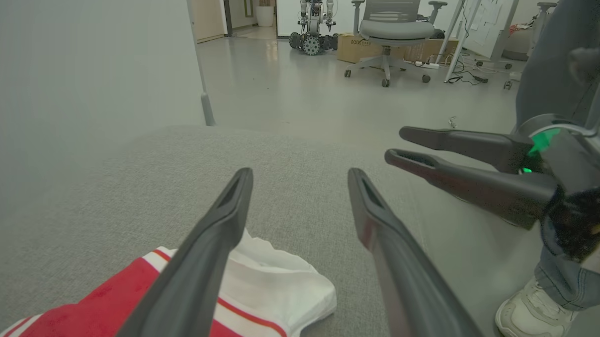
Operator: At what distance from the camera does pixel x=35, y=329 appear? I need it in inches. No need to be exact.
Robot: 5
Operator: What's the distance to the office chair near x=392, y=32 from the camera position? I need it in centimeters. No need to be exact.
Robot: 183
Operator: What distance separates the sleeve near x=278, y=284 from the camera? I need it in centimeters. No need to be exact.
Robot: 19
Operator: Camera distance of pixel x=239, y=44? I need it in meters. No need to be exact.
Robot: 3.38
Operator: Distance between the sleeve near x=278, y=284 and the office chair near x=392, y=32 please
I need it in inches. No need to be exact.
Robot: 83
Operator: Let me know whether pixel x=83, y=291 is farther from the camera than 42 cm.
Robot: no
